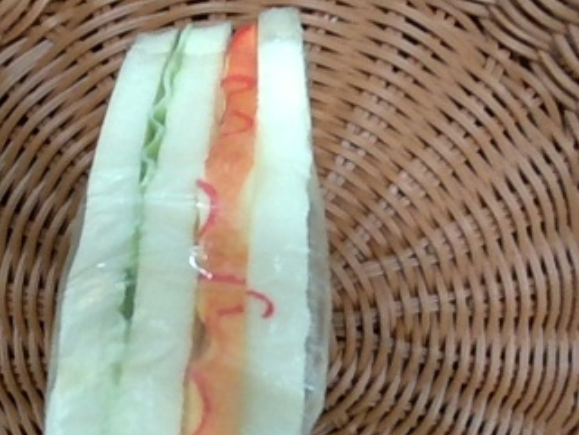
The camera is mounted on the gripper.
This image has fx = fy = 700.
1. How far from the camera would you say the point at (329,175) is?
Roughly 8.3 in.
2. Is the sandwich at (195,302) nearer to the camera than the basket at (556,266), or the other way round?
The sandwich.
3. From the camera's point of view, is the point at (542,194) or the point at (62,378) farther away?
The point at (542,194).
